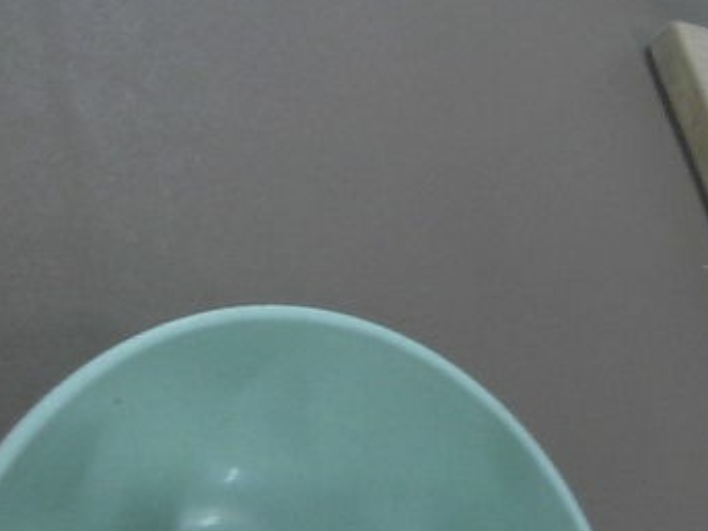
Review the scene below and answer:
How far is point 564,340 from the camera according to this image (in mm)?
305

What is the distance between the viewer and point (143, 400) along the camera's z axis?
187 mm

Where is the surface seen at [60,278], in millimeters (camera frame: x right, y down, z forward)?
(-70, 3, 231)

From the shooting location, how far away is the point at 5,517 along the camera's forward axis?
6.65 inches

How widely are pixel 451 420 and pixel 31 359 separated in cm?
9.6

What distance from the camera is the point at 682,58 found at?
0.39 m

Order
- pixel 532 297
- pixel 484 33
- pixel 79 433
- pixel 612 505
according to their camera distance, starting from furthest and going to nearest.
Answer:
1. pixel 484 33
2. pixel 532 297
3. pixel 612 505
4. pixel 79 433

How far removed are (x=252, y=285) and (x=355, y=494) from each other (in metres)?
0.07

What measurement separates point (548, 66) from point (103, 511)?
0.25m

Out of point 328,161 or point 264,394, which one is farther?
point 328,161

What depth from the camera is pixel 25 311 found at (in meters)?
0.22

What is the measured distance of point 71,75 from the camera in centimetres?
25.9

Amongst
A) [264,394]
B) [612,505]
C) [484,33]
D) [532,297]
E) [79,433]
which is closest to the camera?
[79,433]

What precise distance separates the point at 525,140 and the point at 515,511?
166mm

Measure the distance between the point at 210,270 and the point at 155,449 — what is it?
66 millimetres

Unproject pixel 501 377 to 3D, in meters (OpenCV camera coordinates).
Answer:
(0.044, 0.033, 0.285)

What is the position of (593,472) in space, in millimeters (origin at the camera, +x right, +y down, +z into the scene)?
(72, 62, 286)

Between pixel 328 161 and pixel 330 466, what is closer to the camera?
pixel 330 466

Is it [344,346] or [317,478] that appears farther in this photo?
[317,478]

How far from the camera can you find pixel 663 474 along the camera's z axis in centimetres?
30.0

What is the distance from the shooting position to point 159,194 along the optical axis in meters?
0.26

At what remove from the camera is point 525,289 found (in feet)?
1.01
